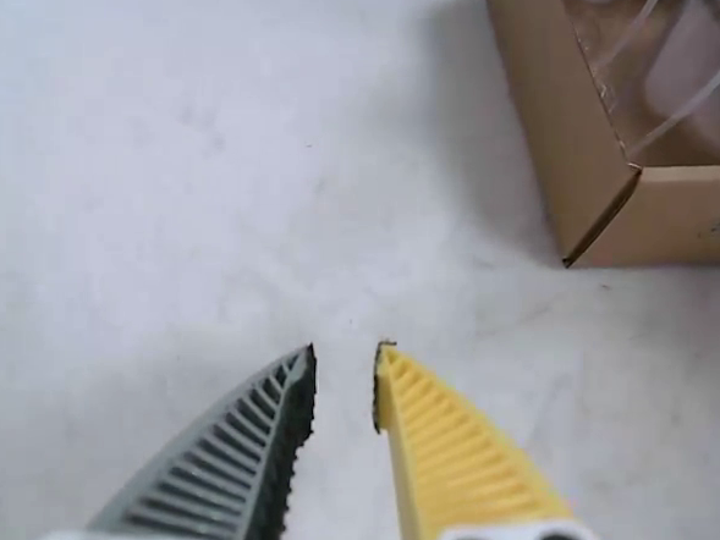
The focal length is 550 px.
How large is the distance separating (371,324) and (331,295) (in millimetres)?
18

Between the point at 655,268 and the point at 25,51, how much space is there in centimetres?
28.6

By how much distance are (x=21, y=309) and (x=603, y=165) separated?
19.8cm

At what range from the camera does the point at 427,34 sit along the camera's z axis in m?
0.270

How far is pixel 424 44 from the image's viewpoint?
0.266 m

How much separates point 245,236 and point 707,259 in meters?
0.171

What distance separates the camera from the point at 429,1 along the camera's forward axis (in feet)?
0.930

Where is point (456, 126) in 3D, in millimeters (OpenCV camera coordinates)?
(42, -62, 239)

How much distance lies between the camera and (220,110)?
0.240 metres

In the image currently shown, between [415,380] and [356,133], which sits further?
[356,133]

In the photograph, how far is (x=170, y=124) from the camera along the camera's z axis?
23.4 cm

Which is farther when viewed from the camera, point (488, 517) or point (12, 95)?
point (12, 95)

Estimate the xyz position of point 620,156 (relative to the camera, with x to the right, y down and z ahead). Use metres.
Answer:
(0.076, -0.033, 0.162)

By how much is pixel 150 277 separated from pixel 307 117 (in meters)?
0.096

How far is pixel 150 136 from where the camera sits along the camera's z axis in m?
0.229

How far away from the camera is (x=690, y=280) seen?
0.202 m

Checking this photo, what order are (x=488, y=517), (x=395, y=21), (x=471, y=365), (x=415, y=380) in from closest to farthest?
(x=488, y=517)
(x=415, y=380)
(x=471, y=365)
(x=395, y=21)

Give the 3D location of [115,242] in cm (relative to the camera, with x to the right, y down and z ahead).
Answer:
(-9.0, -1.0, 20.4)

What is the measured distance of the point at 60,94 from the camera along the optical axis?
24.2 cm

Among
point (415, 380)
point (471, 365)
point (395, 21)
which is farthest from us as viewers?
point (395, 21)

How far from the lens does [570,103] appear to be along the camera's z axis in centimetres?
19.2

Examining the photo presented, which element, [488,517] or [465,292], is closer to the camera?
[488,517]

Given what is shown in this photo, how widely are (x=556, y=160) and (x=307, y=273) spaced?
3.99 inches
